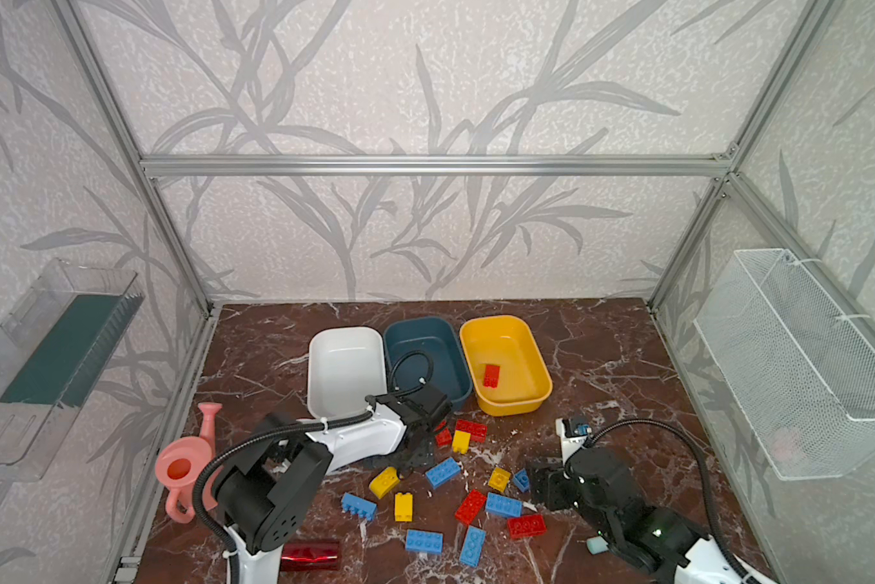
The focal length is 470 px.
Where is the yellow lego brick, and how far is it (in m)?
(403, 504), 0.870 m
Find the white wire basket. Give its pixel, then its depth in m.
(814, 409), 0.777 m
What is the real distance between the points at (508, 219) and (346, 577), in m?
0.813
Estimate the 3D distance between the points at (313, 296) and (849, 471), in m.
1.113
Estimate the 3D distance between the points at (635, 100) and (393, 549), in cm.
93.8
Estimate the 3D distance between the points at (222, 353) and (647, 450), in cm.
96.6
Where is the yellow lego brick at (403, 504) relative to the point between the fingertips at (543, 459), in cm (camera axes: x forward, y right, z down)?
4.2, -24.6, 9.2
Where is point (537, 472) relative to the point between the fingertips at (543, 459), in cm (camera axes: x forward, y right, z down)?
-9.4, -3.6, -0.2
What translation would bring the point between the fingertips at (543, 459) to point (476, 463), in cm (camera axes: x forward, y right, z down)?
12.1, -10.0, 3.7
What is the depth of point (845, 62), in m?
0.741
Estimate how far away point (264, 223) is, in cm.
108.7
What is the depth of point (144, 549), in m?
0.846
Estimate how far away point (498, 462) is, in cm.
95.1
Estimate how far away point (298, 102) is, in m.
0.889
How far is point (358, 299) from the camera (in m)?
1.255
